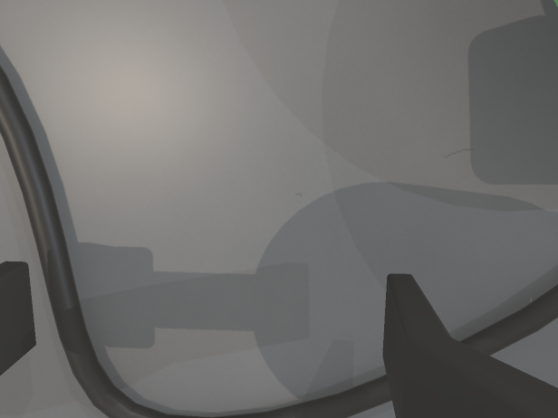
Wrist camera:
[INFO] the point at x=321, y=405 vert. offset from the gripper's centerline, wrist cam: 3 centimetres down.
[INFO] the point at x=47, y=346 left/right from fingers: 5 centimetres left.
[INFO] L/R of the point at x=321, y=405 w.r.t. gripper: Right.
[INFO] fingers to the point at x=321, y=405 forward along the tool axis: 1 centimetre.
